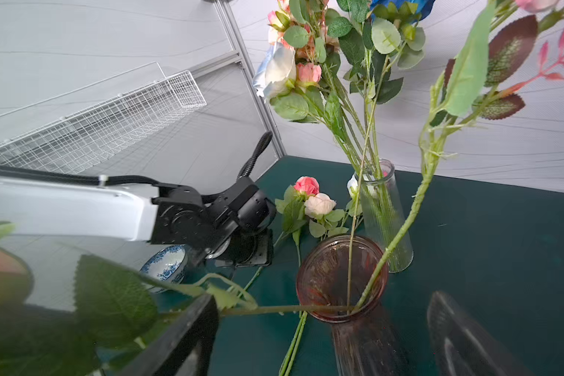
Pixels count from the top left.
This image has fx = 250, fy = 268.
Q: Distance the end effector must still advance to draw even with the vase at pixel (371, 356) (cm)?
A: 10.7
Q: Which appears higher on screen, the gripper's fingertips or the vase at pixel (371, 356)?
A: the gripper's fingertips
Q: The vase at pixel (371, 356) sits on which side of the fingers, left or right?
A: right
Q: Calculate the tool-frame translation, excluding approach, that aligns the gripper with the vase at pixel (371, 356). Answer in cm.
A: 6.1 to the right, 22.7 down
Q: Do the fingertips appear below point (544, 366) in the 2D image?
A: no
